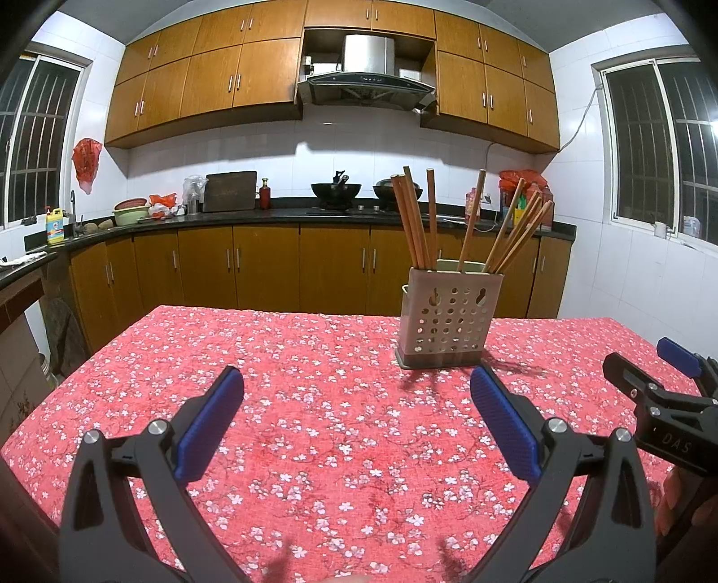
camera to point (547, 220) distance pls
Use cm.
175.5
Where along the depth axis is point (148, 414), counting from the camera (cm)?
22.6
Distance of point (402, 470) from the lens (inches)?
8.3
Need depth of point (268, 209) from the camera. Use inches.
72.7
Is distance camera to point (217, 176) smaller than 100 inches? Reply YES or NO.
YES
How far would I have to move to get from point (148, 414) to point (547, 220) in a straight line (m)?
2.422
